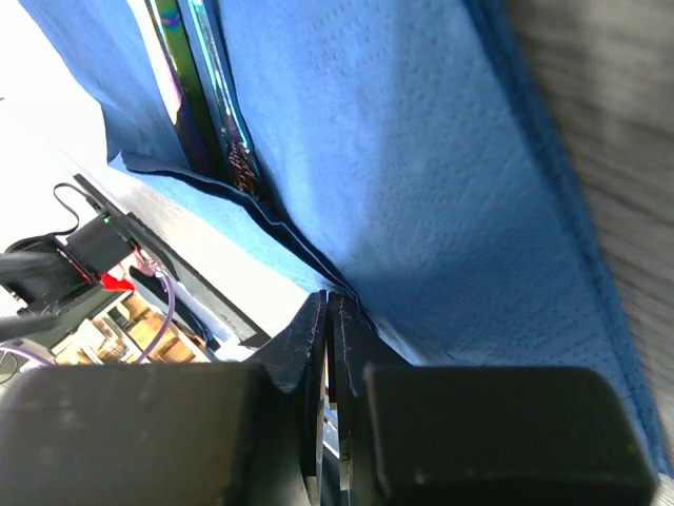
The paper napkin at (421, 158) is at a depth of 7 cm.
Checking the surface at (447, 272) against the surface at (493, 64), the one with less depth is the surface at (493, 64).
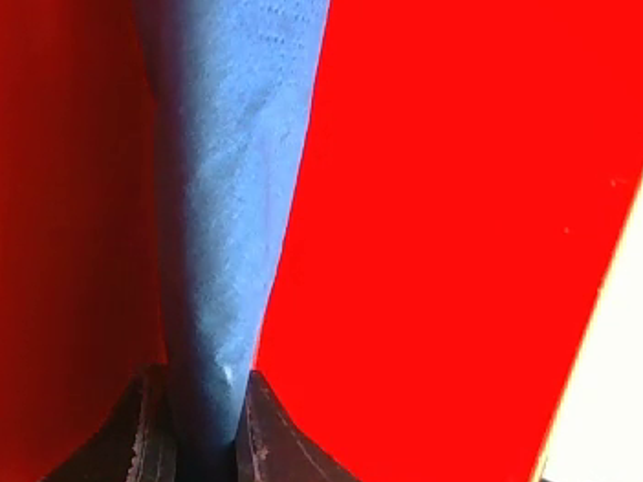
The utensil at (239, 66) is at a depth of 10 cm.
Checking the surface at (596, 215) against the paper napkin at (244, 121), the one with less depth is the paper napkin at (244, 121).
